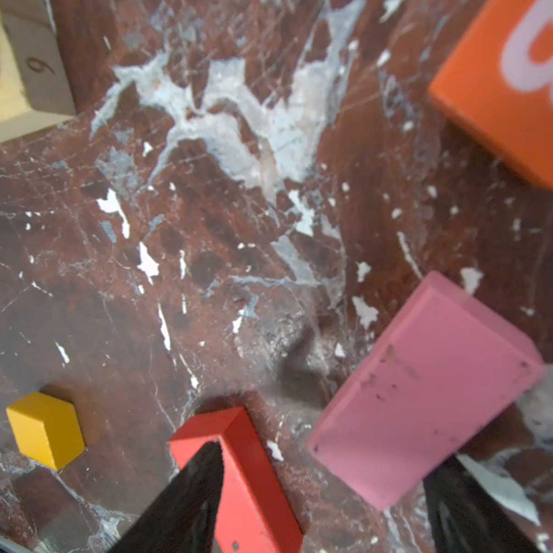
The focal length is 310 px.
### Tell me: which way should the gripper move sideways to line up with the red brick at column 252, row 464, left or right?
Left

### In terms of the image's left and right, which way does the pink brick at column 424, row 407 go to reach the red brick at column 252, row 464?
Left

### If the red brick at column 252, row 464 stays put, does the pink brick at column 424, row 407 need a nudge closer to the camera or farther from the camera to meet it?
Farther

